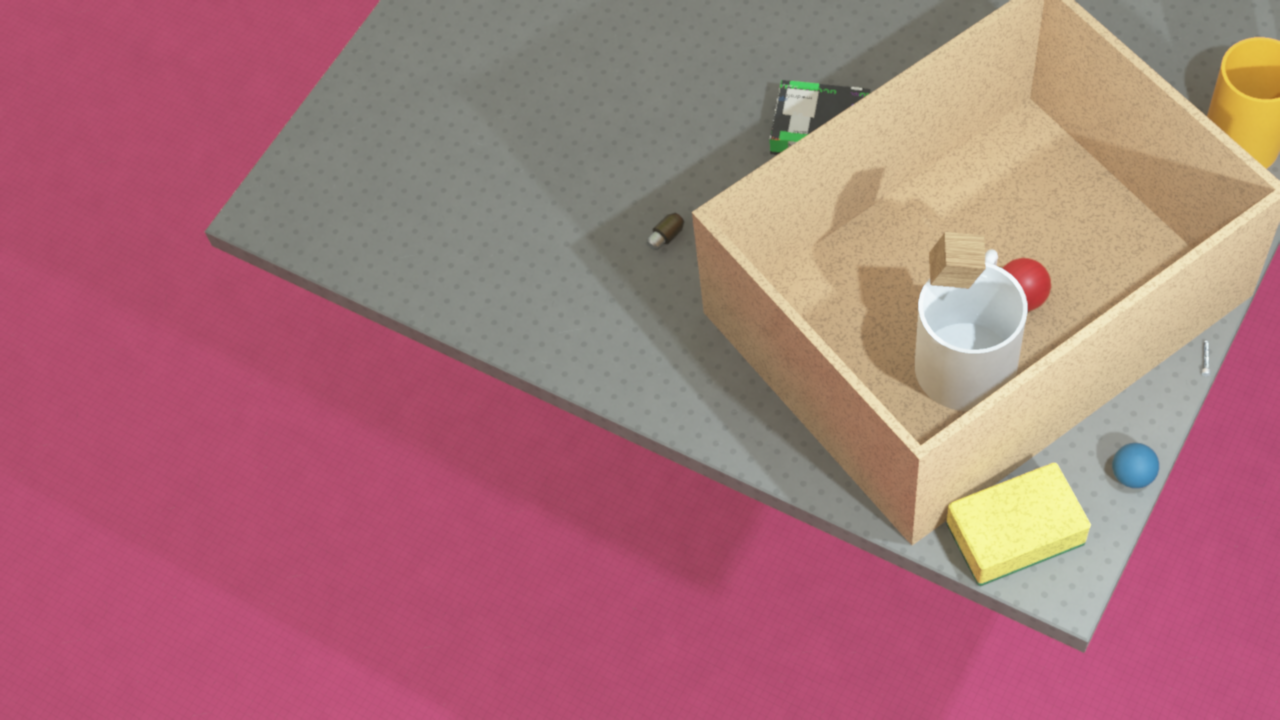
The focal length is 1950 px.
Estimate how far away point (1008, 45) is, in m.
1.78
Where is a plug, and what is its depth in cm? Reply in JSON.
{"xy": [665, 231], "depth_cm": 183.6}
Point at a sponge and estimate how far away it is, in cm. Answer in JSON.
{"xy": [1017, 524], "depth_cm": 163.8}
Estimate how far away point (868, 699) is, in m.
2.56
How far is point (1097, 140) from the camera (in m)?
1.83
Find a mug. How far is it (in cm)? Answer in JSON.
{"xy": [970, 329], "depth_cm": 177.1}
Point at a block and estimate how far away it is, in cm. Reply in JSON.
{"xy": [957, 260], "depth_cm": 163.7}
